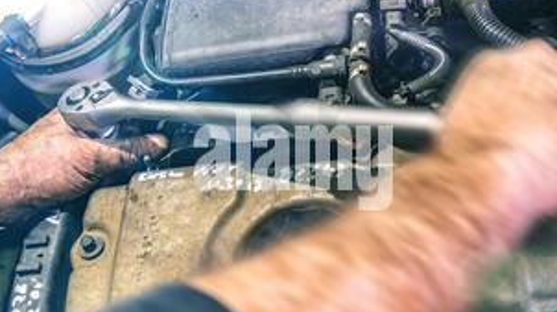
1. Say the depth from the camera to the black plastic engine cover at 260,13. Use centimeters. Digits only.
88.1
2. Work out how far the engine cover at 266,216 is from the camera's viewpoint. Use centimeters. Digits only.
81.9
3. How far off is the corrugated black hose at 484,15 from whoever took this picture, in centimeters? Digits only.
82.2
